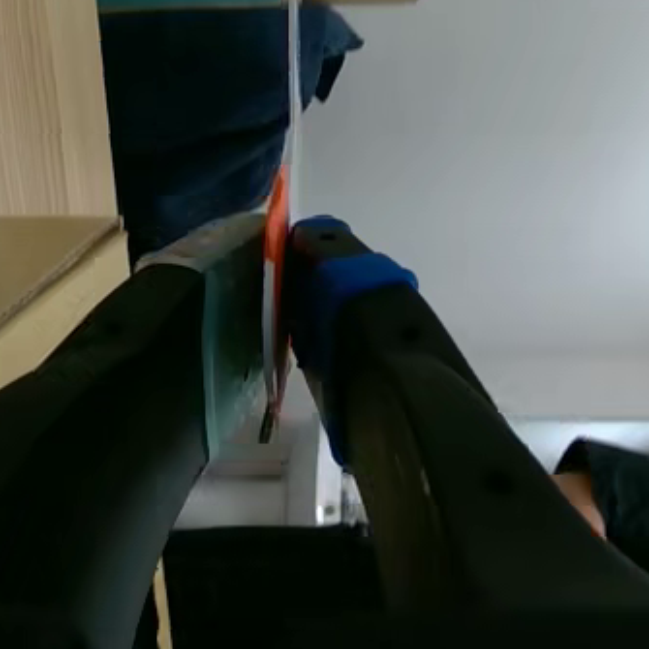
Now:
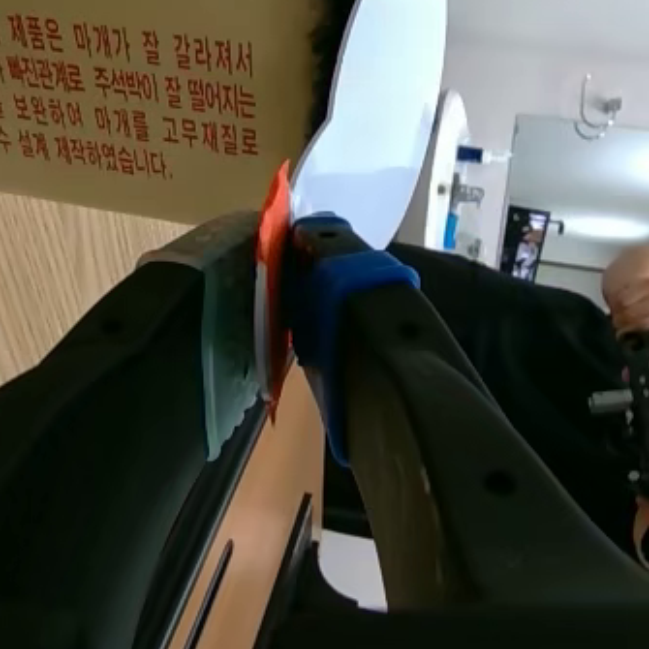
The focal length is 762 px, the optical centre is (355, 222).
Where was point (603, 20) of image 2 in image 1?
[459, 324]
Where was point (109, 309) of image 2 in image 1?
on the gripper
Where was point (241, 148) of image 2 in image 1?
out of view
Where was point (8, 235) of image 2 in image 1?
out of view
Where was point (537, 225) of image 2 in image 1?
hidden
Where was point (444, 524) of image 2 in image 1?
on the gripper
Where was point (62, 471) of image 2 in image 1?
on the gripper
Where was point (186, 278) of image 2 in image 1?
on the gripper
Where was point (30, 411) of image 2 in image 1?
on the gripper
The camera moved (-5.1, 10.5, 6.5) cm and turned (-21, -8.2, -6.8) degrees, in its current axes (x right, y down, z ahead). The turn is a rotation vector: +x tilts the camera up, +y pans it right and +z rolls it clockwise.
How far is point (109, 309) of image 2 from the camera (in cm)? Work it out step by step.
In image 1: it moves with the camera, so can't triangulate
Depth ≈ 9.1 cm
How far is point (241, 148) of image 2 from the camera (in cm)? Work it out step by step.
In image 1: out of view, so can't triangulate
Depth ≈ 15.6 cm
